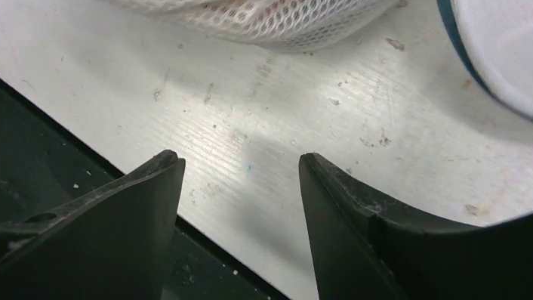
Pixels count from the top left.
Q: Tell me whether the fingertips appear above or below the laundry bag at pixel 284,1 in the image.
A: below
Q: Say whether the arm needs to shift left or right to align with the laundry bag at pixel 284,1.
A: right
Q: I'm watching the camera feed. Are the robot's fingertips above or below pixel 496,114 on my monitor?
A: below
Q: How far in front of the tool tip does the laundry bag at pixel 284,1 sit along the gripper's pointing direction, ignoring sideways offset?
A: 2.9 centimetres
